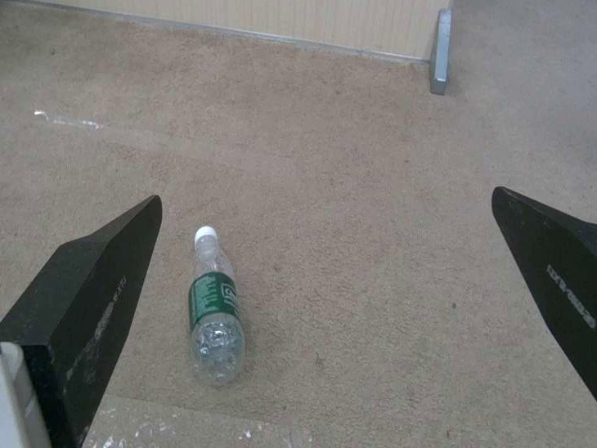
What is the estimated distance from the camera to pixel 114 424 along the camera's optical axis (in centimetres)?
42.8

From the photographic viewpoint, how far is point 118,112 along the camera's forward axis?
0.788 m

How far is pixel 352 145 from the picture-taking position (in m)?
0.797

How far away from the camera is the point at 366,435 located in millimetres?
455

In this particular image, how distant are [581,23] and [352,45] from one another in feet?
3.105

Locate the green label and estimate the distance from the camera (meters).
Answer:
[211, 296], 0.466 meters

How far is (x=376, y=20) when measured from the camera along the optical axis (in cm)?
103.2

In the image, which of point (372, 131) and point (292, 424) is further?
point (372, 131)

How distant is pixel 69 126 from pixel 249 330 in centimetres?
50.3

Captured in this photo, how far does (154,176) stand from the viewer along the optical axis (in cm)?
68.5

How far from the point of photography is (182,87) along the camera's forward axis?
2.844ft

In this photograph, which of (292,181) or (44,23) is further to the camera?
(44,23)

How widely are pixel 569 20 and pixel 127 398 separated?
1.659 m

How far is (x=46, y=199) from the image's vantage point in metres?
0.631

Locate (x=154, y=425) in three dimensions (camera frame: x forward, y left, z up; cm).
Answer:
(43.2, 15.4, -16.2)

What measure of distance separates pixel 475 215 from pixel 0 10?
1.212m

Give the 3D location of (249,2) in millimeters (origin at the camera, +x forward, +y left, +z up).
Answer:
(1021, 128, 438)

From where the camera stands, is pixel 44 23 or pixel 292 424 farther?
pixel 44 23
